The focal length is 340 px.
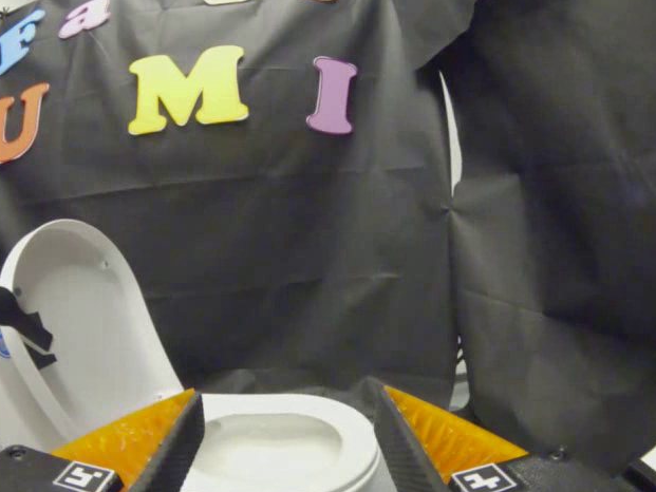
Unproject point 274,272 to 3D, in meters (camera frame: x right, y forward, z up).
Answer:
(-0.178, 1.118, -0.102)

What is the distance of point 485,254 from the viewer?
0.846 meters

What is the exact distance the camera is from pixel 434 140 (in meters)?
0.985

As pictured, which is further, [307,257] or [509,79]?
[307,257]

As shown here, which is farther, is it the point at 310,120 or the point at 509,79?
the point at 310,120

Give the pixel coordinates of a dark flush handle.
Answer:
(19, 319)

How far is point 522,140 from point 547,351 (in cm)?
54.0

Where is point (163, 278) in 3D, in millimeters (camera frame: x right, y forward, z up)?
(-551, 1045, -120)

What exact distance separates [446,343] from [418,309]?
0.626ft

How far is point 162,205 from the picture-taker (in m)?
0.999

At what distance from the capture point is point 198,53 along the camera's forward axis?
35.86 inches

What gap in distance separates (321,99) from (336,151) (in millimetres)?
208

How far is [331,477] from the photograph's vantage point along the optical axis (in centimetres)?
36.9

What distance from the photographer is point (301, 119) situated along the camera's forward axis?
3.376 ft

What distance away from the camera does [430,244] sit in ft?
3.578

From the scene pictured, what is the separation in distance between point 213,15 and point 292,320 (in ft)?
4.354

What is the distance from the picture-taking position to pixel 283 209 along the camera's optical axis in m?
1.085

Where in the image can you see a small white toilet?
(267, 479)

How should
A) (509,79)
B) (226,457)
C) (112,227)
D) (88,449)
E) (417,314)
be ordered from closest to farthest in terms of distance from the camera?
(88,449) → (226,457) → (509,79) → (112,227) → (417,314)
